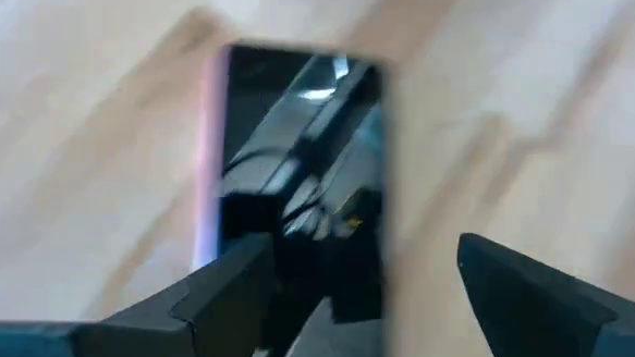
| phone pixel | <296, 161> |
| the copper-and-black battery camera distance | not in this picture |
